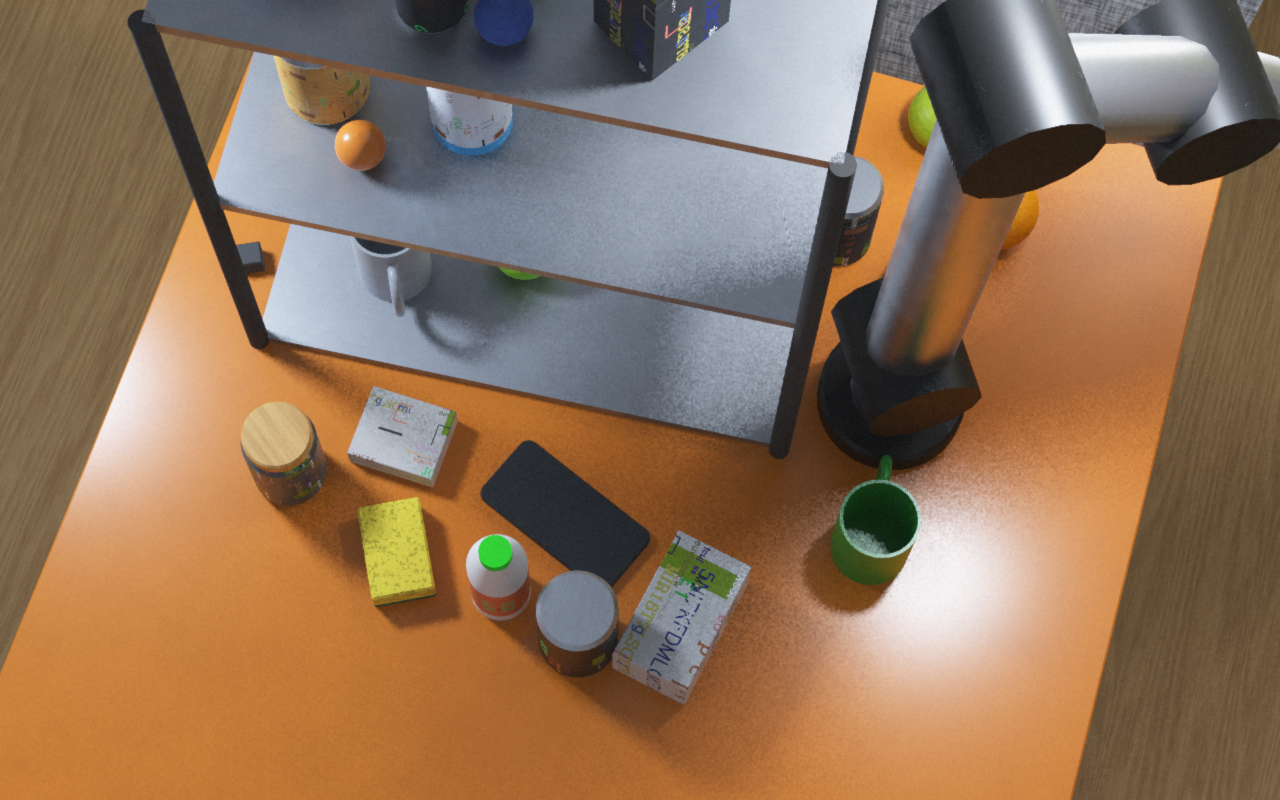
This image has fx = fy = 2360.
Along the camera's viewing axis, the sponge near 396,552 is two hundred nineteen centimetres out.
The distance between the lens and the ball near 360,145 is one hundred ninety-seven centimetres.
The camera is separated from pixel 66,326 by three hundred twenty-eight centimetres.
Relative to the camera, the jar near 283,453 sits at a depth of two hundred fourteen centimetres.
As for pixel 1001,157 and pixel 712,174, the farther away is pixel 712,174.
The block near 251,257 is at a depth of two hundred thirty centimetres.
